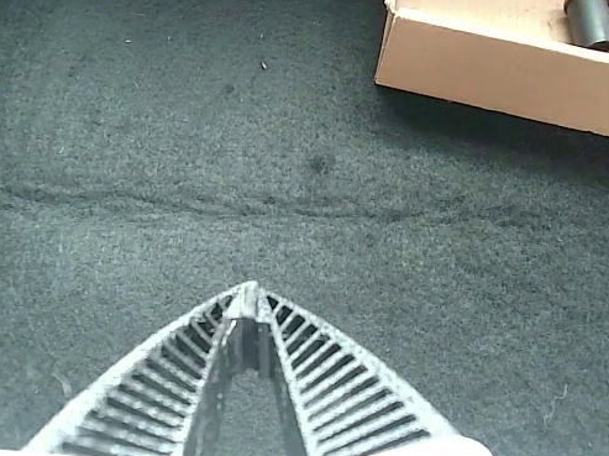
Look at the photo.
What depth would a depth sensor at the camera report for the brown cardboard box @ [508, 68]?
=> From the viewpoint of this photo, the brown cardboard box @ [508, 68] is 23.1 centimeters away.
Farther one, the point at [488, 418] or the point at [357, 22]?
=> Looking at the point at [488, 418] and the point at [357, 22], the one further back is the point at [357, 22].
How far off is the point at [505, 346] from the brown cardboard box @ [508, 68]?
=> The distance of the brown cardboard box @ [508, 68] from the point at [505, 346] is about 11.3 centimeters.
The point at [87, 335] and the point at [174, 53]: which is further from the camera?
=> In terms of distance to the camera, between the point at [87, 335] and the point at [174, 53] the larger belongs to the point at [174, 53].
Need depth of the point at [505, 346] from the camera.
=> Along the camera's viewing axis, the point at [505, 346] is 19.4 centimeters out.
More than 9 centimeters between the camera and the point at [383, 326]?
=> Yep
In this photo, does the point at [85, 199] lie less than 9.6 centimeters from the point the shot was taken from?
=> Nope
